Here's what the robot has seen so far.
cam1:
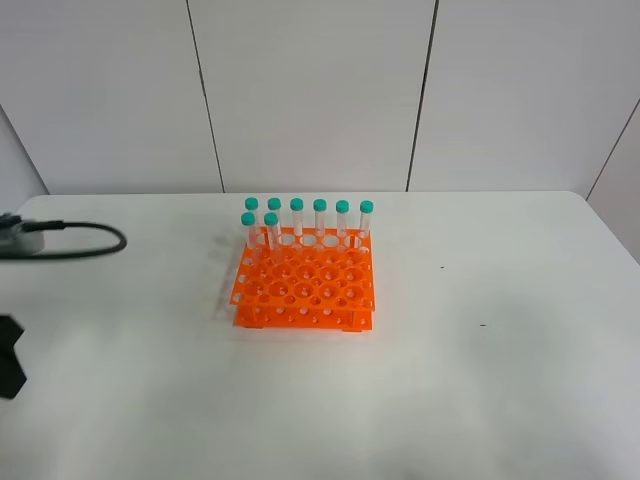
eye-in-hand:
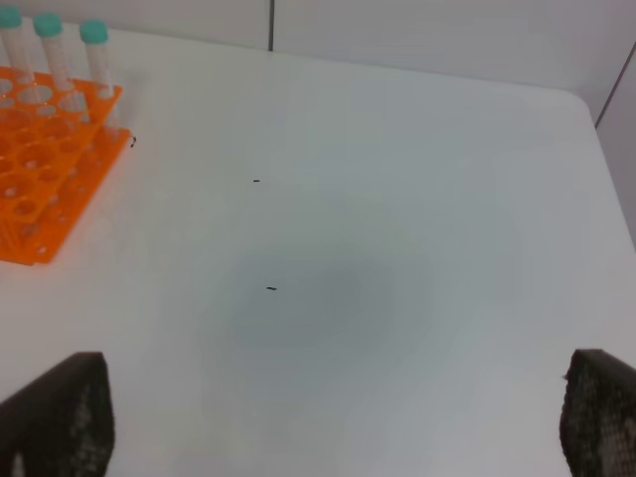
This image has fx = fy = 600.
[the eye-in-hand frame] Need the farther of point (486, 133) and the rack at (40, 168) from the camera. point (486, 133)
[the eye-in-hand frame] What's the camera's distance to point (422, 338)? about 45.8 cm
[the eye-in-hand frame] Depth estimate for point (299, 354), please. about 44.0 cm
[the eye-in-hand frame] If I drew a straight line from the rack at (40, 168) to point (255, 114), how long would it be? about 22.7 cm
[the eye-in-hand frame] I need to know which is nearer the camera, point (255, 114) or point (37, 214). point (37, 214)
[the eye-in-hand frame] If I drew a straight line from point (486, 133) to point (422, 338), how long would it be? about 27.7 cm
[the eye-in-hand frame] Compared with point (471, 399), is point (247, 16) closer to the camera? no
